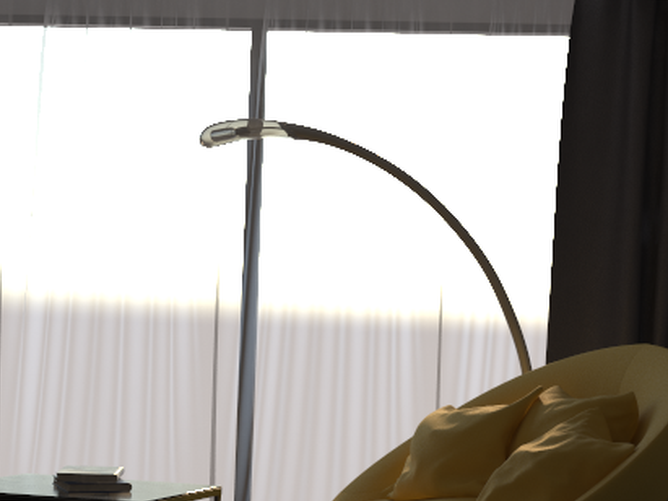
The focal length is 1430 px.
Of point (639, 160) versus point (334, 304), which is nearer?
point (639, 160)

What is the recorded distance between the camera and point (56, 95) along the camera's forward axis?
738 cm

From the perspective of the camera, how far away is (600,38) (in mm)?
6345

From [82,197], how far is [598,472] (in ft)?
12.5

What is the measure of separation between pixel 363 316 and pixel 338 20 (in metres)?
1.42

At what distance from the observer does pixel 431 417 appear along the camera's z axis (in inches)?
202

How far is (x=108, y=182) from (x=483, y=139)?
1859 mm

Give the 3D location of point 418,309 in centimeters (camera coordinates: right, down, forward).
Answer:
(40, 28, 683)

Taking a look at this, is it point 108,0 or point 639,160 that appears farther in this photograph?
point 108,0

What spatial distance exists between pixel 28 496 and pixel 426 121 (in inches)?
142

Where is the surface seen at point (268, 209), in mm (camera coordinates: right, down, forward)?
(-303, -196, 7085)

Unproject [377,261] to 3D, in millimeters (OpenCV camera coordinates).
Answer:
(211, 50, 6880)

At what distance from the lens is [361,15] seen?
6.97 m

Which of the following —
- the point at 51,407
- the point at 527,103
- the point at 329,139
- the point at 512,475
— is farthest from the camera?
the point at 51,407

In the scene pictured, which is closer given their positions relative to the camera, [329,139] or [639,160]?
[329,139]

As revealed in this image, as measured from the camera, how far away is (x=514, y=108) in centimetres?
677

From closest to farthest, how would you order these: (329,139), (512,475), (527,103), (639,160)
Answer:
(512,475) < (329,139) < (639,160) < (527,103)

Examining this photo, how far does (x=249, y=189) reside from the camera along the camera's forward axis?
7.13 metres

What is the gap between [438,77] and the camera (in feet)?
22.5

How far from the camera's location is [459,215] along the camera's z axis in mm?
6800

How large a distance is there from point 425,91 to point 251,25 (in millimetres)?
910

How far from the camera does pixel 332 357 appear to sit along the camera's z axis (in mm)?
6954

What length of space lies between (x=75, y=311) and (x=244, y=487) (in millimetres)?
1183
